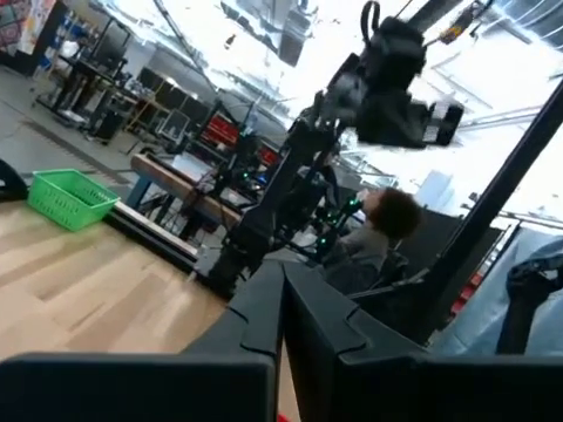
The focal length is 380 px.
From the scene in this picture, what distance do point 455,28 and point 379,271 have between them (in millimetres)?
2209

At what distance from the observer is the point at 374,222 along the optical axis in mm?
2132

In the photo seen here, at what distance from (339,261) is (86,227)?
1.589m

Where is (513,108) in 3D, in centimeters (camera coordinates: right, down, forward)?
(219.2, -97.6, 378.1)

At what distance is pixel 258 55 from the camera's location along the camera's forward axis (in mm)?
4900

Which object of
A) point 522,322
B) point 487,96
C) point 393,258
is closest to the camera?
point 522,322

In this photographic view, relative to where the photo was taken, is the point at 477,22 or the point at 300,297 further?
the point at 477,22

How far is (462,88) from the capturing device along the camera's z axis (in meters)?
4.007

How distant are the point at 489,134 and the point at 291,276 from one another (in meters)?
4.812

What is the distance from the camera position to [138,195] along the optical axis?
5.751 ft

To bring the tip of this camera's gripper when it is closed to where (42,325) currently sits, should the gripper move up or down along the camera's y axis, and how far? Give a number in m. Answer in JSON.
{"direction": "down", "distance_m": 0.099}

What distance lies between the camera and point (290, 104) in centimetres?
498.9

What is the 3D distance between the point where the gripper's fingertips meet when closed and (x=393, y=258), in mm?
2243

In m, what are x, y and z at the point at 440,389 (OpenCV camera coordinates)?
(0.015, 0.017, 0.037)

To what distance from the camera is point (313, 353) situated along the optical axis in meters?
0.074

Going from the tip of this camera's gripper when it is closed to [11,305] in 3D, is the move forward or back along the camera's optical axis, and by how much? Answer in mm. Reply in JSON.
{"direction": "forward", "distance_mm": 259}

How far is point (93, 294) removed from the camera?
47.6cm

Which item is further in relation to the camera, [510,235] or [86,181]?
[510,235]

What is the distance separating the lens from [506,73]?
348.4 cm

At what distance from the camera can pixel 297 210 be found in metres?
2.067

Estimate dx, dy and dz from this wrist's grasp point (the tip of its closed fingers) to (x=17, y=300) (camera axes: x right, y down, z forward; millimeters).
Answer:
(-282, 76, 269)

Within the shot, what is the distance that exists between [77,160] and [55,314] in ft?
13.795

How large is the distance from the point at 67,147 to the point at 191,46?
203.1 centimetres

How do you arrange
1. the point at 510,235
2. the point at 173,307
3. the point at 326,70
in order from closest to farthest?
the point at 173,307 < the point at 510,235 < the point at 326,70

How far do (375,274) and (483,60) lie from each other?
2.555m

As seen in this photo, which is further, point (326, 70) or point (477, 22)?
point (326, 70)

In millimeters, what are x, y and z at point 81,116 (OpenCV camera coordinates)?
(-2706, -1278, 4923)
